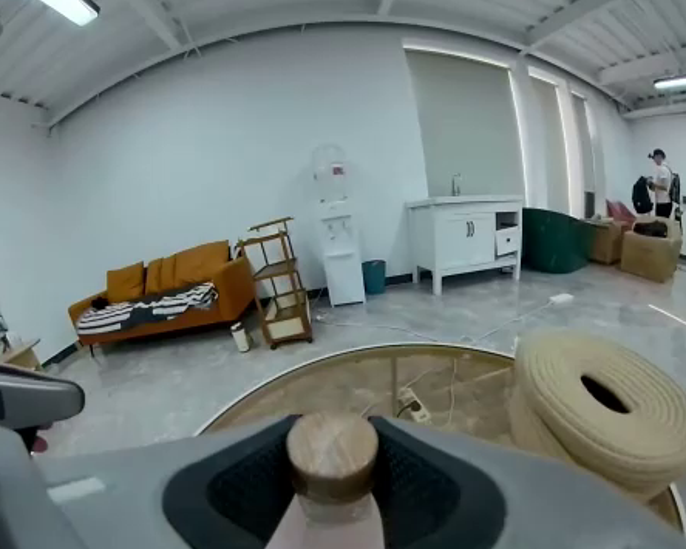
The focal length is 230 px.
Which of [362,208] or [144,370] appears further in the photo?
[362,208]

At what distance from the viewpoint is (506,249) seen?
1.898m

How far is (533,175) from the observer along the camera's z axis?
7.802 feet

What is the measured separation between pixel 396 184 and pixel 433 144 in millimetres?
629

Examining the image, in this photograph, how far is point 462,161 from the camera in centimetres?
225.0

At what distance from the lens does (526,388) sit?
0.622 feet

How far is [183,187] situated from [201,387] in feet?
5.884

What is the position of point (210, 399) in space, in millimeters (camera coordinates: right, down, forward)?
(-632, 585, 924)

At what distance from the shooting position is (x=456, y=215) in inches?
69.67

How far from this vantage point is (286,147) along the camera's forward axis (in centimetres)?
194.5

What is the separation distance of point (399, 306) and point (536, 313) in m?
0.976

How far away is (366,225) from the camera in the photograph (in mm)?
2172

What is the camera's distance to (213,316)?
58.15 inches

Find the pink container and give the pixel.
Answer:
[320,537]

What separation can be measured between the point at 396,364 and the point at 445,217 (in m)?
1.627

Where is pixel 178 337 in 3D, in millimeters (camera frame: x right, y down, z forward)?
(-1414, 516, 1704)

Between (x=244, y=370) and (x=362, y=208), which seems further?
(x=362, y=208)

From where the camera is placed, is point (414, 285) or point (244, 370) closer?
point (244, 370)
